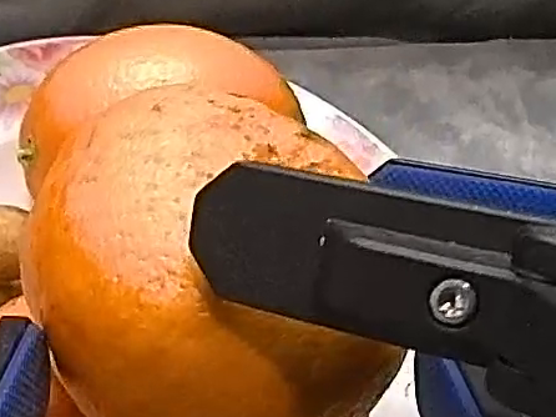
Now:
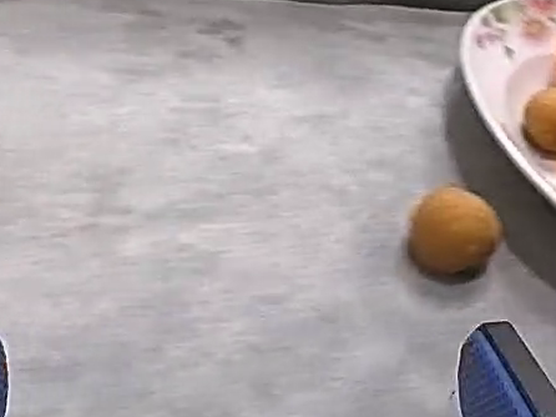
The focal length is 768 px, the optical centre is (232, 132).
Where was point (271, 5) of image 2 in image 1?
out of view
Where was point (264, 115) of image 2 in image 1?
out of view
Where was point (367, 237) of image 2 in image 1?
out of view
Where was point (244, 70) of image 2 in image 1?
out of view
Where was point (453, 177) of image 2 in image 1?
out of view
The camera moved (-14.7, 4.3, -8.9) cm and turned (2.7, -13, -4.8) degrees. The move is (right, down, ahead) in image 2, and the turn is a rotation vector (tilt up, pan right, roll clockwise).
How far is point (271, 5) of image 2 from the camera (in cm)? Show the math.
Same point in image 1: out of view, so can't triangulate
Depth by eye: about 33.4 cm
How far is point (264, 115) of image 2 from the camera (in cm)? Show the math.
Same point in image 1: out of view, so can't triangulate
Depth by eye: about 27.4 cm
